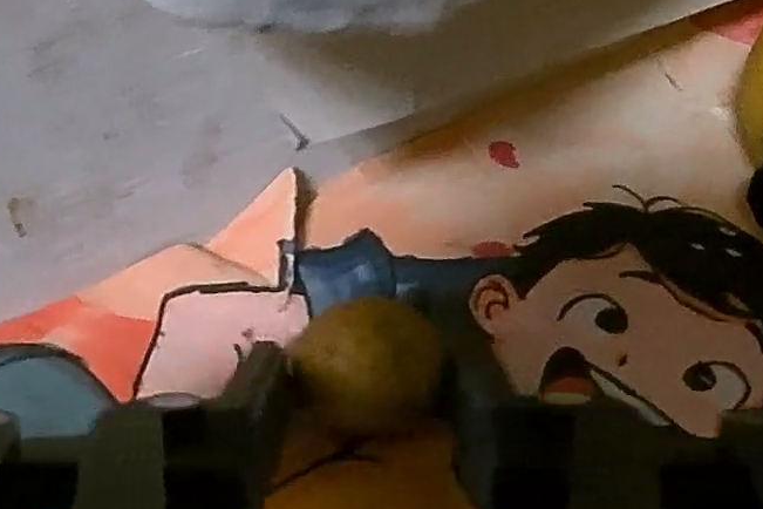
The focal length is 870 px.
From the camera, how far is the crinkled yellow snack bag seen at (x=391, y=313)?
Not in frame
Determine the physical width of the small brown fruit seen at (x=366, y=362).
Approximately 2.7 centimetres
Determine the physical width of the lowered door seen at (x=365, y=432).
Not in view
